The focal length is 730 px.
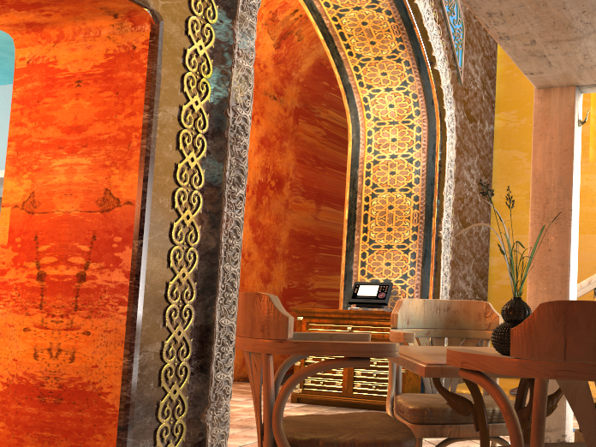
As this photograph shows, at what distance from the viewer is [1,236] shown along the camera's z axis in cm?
478

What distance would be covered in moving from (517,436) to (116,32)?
137 inches

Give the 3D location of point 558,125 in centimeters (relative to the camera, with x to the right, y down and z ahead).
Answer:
(154, -59, 417)

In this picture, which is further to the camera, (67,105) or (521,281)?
(67,105)

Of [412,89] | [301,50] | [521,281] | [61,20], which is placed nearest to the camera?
[521,281]

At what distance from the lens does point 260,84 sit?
10704 millimetres

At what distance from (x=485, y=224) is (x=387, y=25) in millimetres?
5308

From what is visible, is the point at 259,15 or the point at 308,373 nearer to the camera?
the point at 308,373

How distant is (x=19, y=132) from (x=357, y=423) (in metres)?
3.02

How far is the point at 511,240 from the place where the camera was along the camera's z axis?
373 inches

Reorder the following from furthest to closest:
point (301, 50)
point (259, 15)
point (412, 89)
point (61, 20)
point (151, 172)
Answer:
point (301, 50), point (259, 15), point (412, 89), point (61, 20), point (151, 172)

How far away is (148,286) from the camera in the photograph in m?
4.24

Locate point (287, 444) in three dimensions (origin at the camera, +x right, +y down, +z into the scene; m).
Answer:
(-0.02, 0.76, 2.54)

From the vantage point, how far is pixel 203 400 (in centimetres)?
462

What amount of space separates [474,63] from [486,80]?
20.6 inches

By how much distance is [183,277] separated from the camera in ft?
14.7

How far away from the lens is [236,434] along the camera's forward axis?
6250 millimetres

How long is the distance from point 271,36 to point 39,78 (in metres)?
6.09

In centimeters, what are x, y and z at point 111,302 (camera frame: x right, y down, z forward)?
(-99, 44, 425)

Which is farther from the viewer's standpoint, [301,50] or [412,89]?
[301,50]

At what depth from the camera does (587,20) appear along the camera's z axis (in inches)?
128

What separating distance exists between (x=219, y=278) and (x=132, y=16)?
159 cm

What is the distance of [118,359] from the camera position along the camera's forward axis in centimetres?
418
